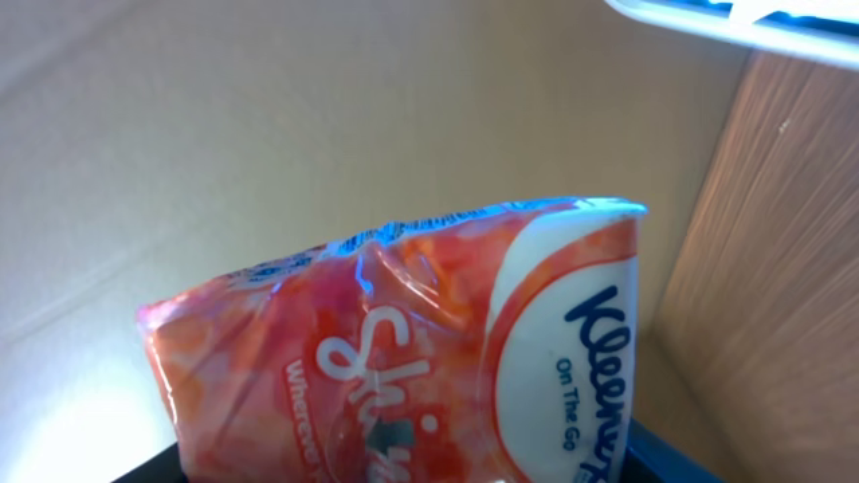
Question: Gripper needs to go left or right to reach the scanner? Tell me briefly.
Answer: Going by the photo, right.

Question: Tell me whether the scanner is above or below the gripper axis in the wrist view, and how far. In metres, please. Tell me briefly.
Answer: A correction of 0.075 meters up.

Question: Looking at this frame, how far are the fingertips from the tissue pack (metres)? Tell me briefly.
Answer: Around 0.037 meters to the tissue pack.

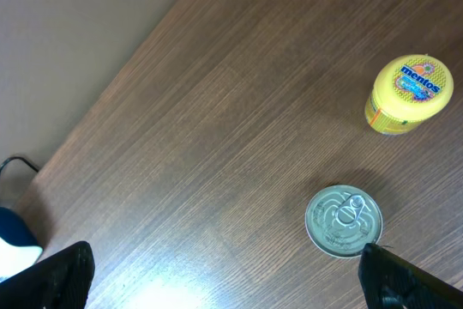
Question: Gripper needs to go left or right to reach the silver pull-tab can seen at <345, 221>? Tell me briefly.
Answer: Going by the photo, right.

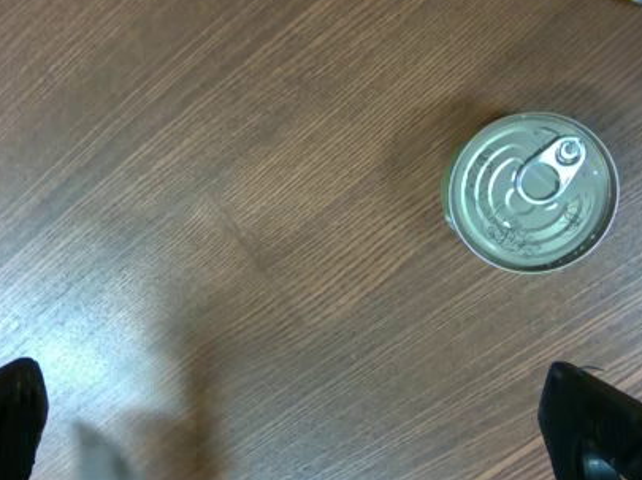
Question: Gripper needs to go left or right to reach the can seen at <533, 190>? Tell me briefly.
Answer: Going by the photo, right.

